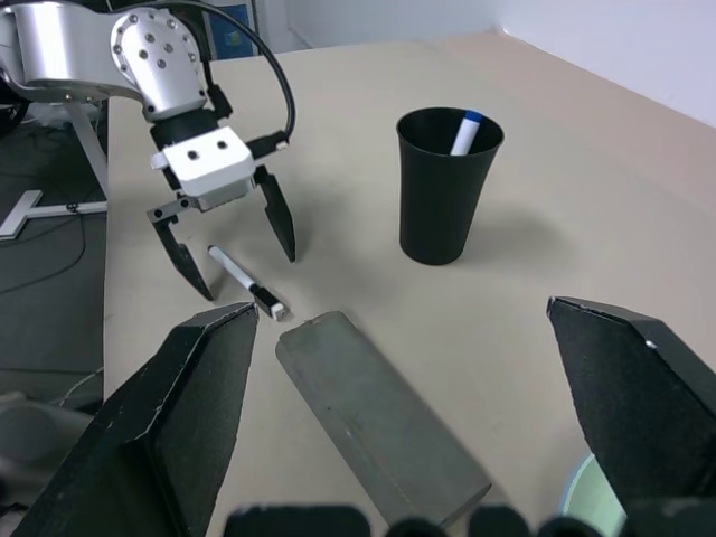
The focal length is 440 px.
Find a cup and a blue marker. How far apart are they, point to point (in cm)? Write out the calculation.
Cup: at (441, 185), depth: about 32.9 cm
Blue marker: at (471, 123), depth: about 33.4 cm
Difference across the image: about 5.4 cm
Depth difference = 33.4 - 32.9 = 0.5 cm
Straight-line distance = sqrt(difference across the image^2 + depth difference^2) = sqrt(5.4^2 + 0.5^2) = 5.4 cm
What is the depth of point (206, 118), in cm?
30.4
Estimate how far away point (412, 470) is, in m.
0.231
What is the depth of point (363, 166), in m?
0.481
